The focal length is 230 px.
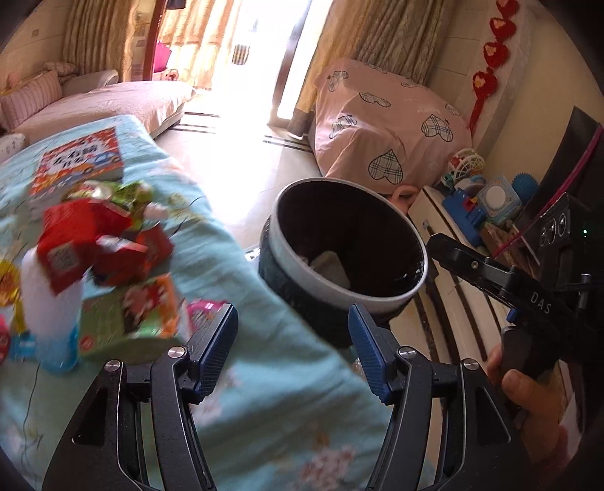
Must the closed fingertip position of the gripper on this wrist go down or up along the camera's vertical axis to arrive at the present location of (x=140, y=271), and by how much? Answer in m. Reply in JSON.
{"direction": "up", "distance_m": 0.019}

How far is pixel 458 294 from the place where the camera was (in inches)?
30.31

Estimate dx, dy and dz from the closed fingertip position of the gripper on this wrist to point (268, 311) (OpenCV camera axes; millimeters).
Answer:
(-18, 16, 52)

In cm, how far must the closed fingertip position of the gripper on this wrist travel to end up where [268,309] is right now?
5.8

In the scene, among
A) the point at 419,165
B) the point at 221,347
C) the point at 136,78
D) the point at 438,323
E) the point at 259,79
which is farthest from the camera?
the point at 259,79

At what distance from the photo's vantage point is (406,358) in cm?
7.1

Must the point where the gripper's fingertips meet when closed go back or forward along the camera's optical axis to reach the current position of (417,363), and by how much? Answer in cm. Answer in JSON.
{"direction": "back", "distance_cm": 6.4}

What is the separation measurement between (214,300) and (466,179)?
128.5cm

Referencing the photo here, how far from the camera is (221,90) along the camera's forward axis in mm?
2652

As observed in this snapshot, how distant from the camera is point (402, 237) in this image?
1.009ft

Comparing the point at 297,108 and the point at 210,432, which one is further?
the point at 297,108

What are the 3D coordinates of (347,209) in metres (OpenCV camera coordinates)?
(0.087, -0.059, 0.350)

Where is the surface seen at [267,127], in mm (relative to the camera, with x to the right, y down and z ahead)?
(-220, -1121, 1965)

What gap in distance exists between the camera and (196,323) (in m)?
0.15

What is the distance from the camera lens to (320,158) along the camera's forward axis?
1214 millimetres

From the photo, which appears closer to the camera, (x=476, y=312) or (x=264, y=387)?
(x=264, y=387)

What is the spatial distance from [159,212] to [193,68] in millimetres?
3563

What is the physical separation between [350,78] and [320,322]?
1.62 m

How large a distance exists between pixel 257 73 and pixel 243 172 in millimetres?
2318

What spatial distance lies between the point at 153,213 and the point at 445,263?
0.27m

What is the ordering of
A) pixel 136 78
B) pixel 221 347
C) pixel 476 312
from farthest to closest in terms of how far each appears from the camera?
pixel 136 78, pixel 476 312, pixel 221 347

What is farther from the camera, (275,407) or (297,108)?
(297,108)

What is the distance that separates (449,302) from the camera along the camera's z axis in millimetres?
816

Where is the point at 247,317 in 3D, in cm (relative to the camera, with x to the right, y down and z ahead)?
(-3.5, 5.4, 17.7)

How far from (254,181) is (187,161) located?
0.44m

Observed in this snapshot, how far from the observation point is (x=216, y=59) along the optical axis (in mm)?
2325

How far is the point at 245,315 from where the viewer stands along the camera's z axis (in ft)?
0.58
